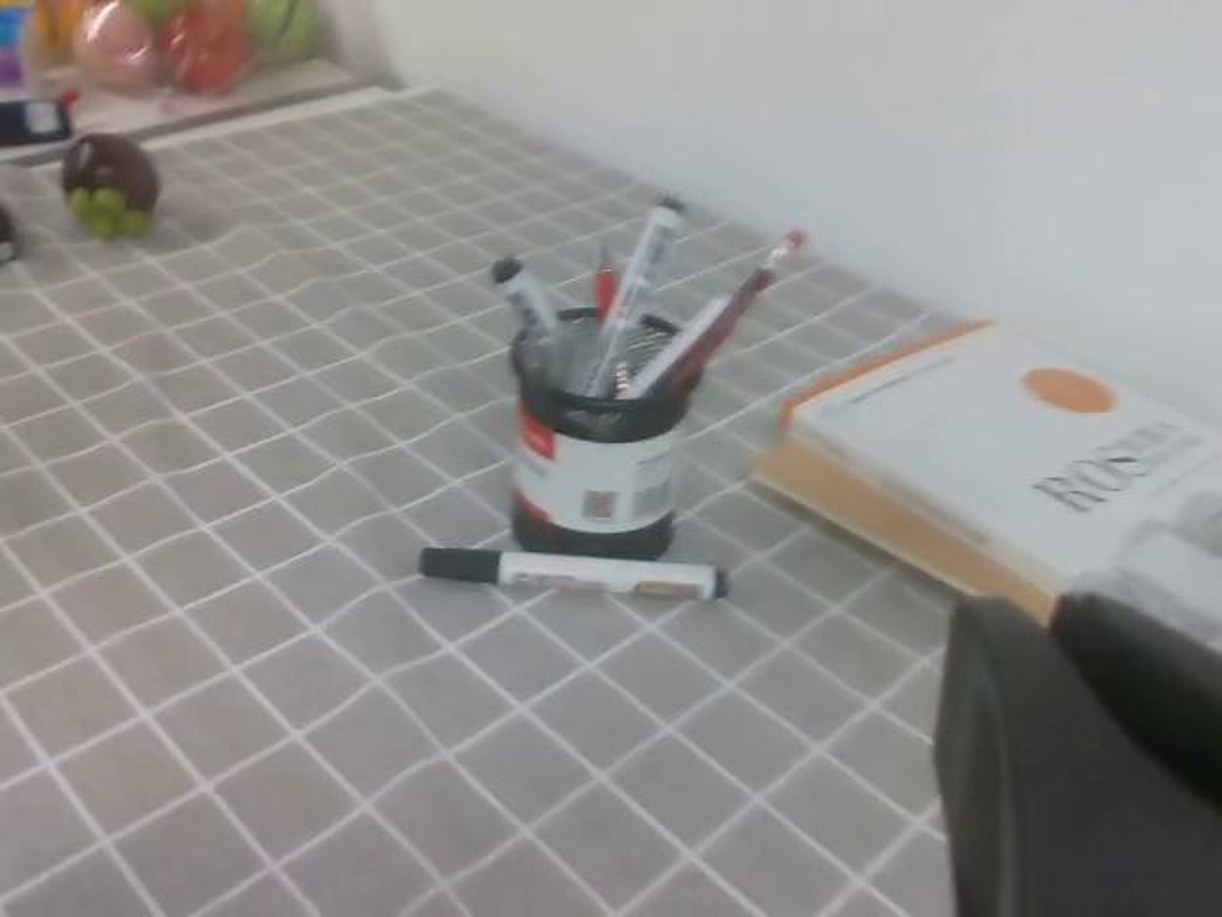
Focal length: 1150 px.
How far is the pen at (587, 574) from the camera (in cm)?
52.3
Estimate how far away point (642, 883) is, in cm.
39.6
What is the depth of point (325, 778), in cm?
42.4
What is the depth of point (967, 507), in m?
0.576
